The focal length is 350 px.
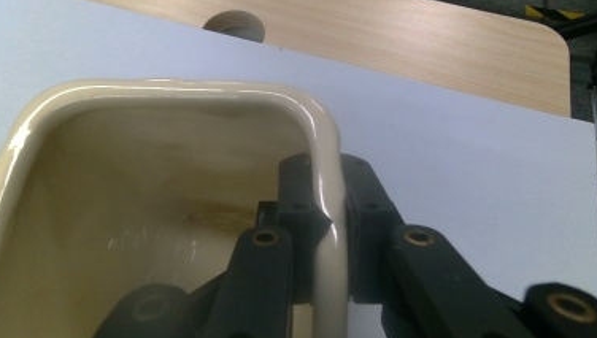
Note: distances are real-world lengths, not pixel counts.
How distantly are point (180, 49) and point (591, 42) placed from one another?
1.345 m

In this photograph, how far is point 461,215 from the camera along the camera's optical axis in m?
0.190

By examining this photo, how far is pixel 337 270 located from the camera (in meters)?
0.075

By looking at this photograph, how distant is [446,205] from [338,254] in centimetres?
13.7

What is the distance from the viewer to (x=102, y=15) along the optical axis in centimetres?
24.2

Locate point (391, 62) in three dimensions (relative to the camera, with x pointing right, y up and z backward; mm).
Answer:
(69, 80, -258)

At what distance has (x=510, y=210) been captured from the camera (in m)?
0.192

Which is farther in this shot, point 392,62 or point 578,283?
point 392,62

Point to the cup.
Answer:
[151,210]

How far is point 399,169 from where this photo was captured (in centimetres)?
20.0

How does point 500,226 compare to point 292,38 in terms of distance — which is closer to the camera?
point 500,226

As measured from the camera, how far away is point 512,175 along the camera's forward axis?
200 mm

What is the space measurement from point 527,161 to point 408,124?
0.232 ft

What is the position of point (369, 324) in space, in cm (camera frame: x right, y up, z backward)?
(3.4, -7.5, -16.9)

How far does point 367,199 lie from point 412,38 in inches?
8.95

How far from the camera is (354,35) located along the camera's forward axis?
267 mm

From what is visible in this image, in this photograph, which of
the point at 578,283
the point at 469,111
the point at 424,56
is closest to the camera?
the point at 578,283

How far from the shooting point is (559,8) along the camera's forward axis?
45.05 inches
